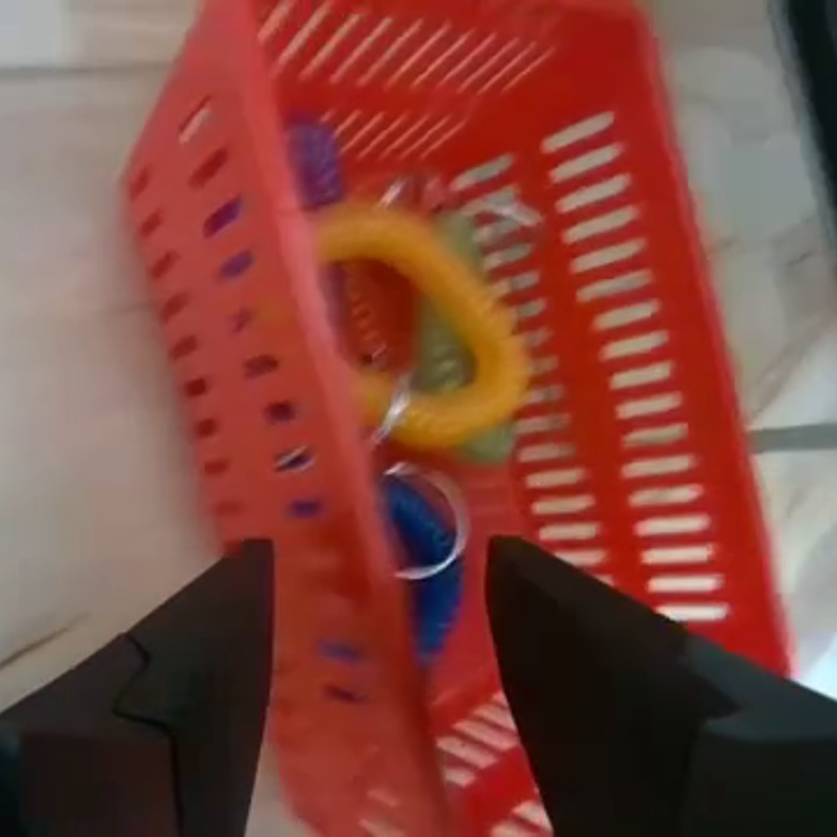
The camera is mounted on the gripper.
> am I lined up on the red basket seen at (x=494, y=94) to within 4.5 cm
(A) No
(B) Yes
(A)
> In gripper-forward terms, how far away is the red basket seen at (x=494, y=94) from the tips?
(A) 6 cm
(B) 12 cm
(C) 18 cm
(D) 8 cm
(D)
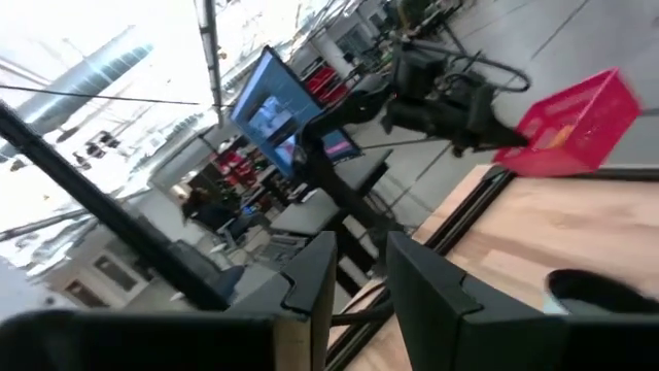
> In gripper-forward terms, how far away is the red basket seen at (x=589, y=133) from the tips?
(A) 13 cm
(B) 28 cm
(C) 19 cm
(B)
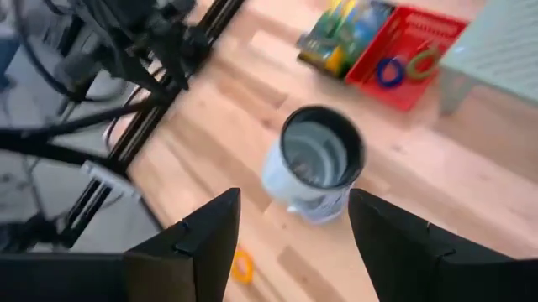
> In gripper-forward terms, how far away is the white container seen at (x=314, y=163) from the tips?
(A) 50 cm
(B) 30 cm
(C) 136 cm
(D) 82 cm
(B)
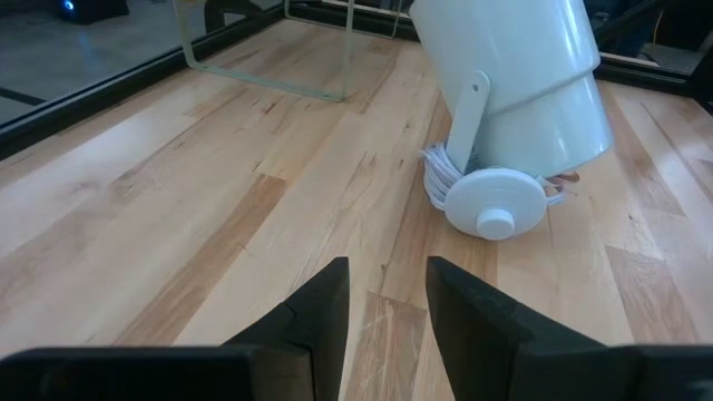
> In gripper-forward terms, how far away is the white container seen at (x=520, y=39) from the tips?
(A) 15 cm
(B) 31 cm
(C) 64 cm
(A)
